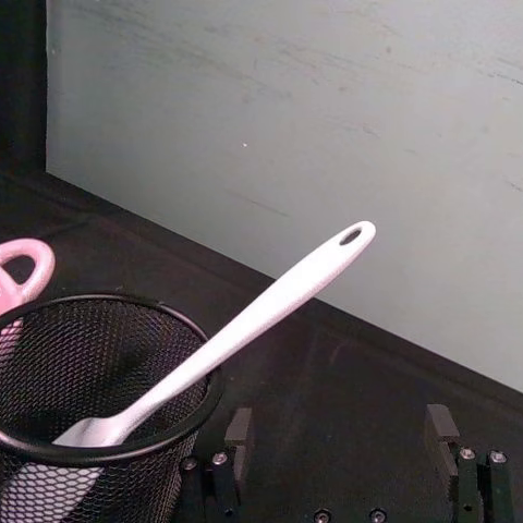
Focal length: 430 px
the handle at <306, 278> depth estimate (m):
0.170
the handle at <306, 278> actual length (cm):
13.2
